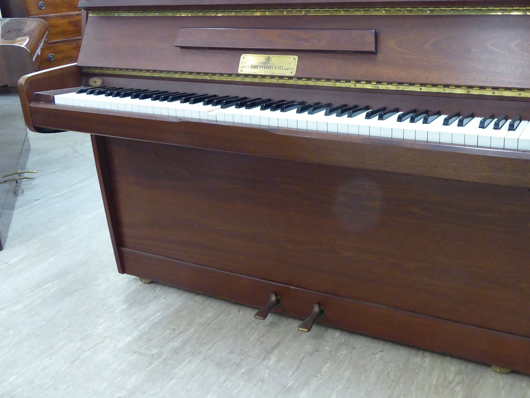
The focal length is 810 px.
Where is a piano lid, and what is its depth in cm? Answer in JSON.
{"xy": [344, 7], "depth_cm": 208.5}
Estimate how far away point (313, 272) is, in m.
2.323
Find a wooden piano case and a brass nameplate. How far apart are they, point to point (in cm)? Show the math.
Wooden piano case: pixel (344, 188), depth ≈ 219.1 cm
Brass nameplate: pixel (267, 64), depth ≈ 216.9 cm
Difference in the image plane ≈ 39.0 cm
Depth difference = 219.1 - 216.9 = 2.2 cm
Straight-line distance = √(difference in the image plane² + depth difference²) = √(39.0² + 2.2²) = 39.1 cm
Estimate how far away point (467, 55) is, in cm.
194.7
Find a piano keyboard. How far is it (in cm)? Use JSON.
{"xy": [312, 117], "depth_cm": 195.3}
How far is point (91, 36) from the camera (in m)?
2.482
